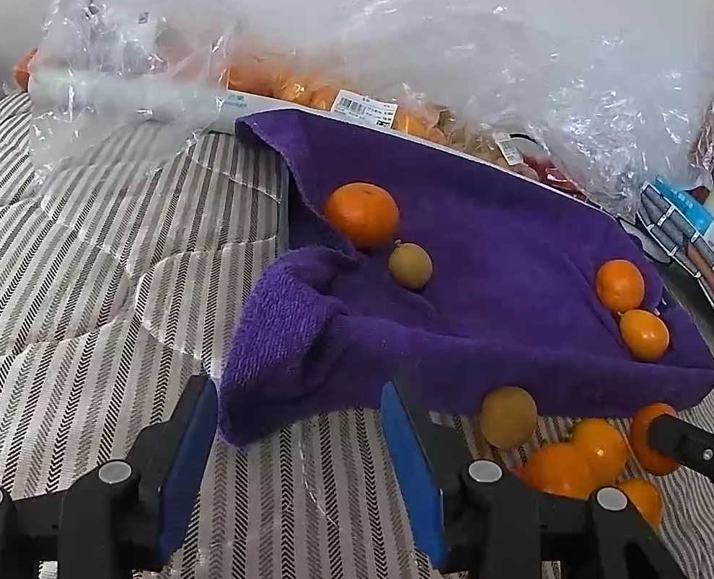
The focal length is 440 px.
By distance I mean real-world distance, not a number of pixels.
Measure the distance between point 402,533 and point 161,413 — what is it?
3.83 inches

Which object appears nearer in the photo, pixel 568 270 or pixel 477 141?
pixel 568 270

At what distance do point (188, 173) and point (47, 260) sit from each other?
11.7cm

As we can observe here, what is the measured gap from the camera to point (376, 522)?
142 millimetres

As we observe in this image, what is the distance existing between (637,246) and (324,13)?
1.309ft

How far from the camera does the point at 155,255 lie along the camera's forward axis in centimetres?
20.1

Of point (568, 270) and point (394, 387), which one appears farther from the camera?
point (568, 270)

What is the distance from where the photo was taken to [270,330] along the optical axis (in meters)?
0.140

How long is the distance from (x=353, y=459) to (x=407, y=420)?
0.071 m

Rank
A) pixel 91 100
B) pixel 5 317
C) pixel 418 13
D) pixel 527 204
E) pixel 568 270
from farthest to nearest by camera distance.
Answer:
1. pixel 418 13
2. pixel 527 204
3. pixel 568 270
4. pixel 91 100
5. pixel 5 317

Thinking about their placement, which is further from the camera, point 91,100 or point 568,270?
point 568,270

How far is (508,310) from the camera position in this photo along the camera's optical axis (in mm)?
259

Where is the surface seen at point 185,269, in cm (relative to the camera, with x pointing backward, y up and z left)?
(-20.1, 0.9, 8.2)

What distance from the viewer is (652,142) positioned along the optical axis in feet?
1.234

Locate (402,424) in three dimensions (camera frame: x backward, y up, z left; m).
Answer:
(-0.102, -0.032, -0.011)

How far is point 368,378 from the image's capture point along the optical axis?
167mm

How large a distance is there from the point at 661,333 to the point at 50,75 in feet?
1.402

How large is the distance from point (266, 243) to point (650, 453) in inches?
9.31

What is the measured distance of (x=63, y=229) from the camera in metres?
0.190

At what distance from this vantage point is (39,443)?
0.113m

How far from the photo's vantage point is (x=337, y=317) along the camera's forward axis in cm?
15.4

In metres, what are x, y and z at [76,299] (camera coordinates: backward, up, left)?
(-0.163, -0.005, 0.120)

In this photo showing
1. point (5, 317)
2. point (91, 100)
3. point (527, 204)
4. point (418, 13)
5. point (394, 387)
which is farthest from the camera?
point (418, 13)
